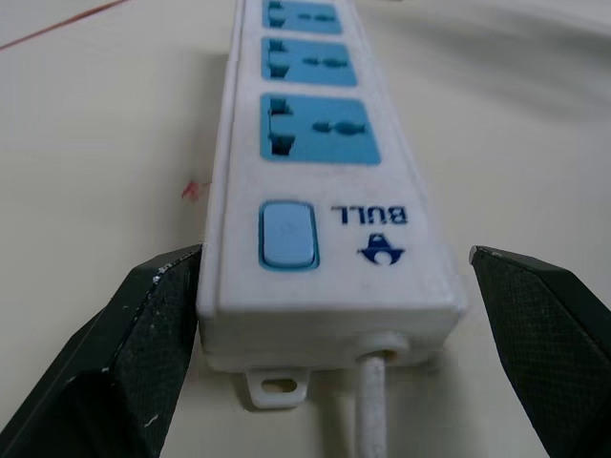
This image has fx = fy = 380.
1. what depth is pixel (143, 441) at
Answer in inches.
In this image, the depth of pixel (143, 441) is roughly 2.5 inches.
2. What's the camera depth reading for pixel (188, 281) (inches)?
Along the camera's viewing axis, pixel (188, 281) is 3.3 inches out.
3. From where this photo was taken, how far away is pixel (201, 196) (inches)?
The distance between the lens and pixel (201, 196) is 5.2 inches.
4. From the camera's viewpoint, is pixel (368, 319) closer in than pixel (132, 243)? (Y/N)
Y
